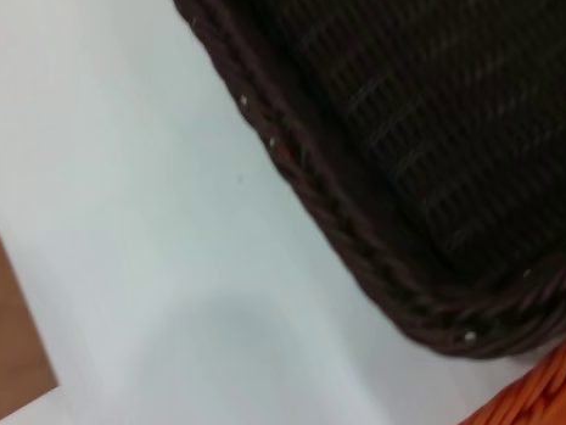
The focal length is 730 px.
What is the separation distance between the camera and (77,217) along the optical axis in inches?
14.37

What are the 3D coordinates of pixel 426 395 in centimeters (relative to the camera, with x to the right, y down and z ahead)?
(6.0, 7.6, 30.9)

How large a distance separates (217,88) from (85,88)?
7.2 cm

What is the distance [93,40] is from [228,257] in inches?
5.71

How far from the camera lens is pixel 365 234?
23.8cm

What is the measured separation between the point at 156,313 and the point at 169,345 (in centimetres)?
1.6

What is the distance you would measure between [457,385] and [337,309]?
0.059 m

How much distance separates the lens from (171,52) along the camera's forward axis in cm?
38.3

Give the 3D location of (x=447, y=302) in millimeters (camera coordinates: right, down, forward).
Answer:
(50, 28, 226)

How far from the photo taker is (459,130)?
337 millimetres

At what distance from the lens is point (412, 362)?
314mm

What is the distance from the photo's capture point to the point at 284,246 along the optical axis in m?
0.340

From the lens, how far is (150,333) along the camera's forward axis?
0.341 meters

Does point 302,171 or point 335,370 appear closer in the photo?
point 302,171

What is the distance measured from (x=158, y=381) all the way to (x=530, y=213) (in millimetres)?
179

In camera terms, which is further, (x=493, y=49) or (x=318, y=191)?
(x=493, y=49)

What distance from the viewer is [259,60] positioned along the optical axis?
10.31 inches

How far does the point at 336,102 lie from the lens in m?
0.352

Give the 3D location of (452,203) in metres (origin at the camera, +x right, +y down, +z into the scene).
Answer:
(0.075, -0.004, 0.327)

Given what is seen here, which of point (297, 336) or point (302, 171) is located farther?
point (297, 336)

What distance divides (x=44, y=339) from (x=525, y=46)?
263 millimetres
